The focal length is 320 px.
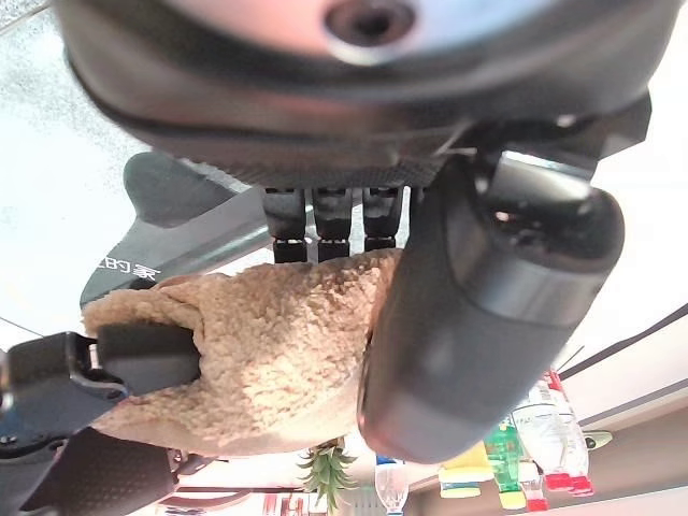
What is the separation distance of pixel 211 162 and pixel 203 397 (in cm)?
8.4

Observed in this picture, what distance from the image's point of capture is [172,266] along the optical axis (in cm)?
42.6

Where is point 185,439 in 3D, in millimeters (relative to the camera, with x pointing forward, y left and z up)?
(116, 63, -60)

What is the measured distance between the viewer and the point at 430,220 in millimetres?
69

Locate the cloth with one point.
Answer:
(270, 355)

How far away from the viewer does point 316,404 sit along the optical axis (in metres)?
0.107

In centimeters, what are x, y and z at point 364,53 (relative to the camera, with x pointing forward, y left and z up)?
(4.6, 0.0, 3.1)

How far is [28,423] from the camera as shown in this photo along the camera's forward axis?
0.110m

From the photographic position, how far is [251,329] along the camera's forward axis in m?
0.108

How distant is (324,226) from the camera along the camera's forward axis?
0.134 metres

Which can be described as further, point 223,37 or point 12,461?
point 12,461

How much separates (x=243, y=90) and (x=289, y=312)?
0.071 metres

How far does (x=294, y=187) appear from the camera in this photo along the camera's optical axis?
87 mm

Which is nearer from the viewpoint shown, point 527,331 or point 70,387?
point 527,331

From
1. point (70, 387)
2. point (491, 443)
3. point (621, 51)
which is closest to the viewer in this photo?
point (621, 51)

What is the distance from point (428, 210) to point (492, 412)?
5.1cm

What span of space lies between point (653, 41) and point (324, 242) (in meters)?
0.114

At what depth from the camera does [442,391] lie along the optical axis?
7.7cm
